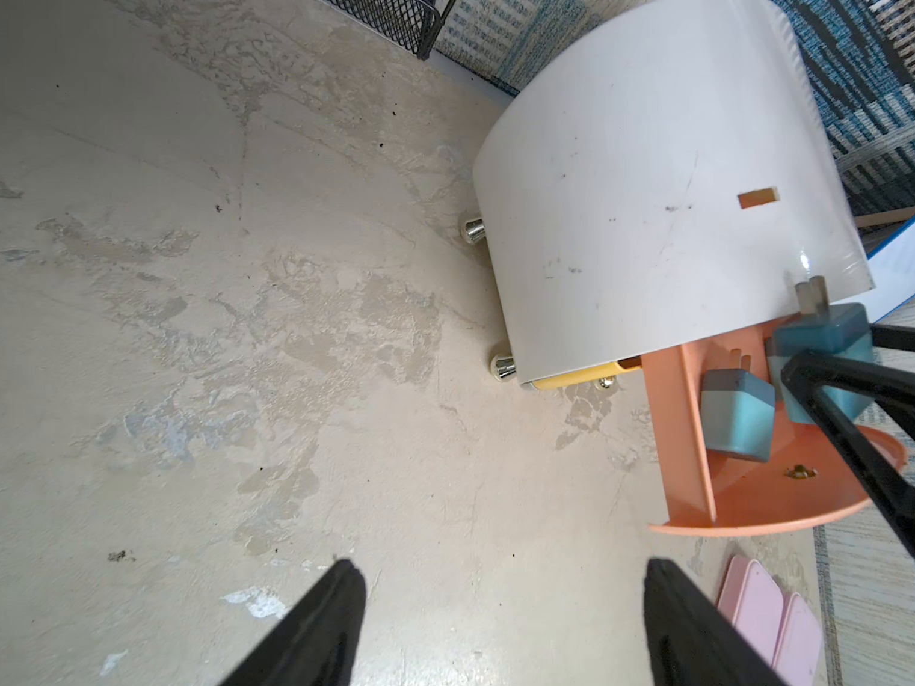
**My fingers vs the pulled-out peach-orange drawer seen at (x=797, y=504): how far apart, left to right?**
15.2 centimetres right, approximately.

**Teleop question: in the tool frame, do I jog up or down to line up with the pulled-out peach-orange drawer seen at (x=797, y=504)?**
It's down.

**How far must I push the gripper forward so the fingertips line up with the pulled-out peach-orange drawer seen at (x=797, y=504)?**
About 9.2 centimetres along the axis.

